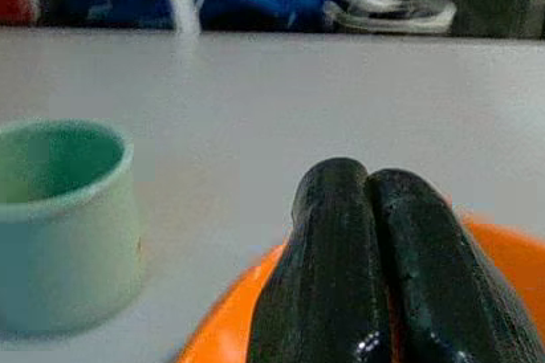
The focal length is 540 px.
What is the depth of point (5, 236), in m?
0.22
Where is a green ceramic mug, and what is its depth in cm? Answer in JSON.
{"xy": [52, 266], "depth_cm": 23.7}
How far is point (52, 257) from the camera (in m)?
0.23
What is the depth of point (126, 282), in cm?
27.9
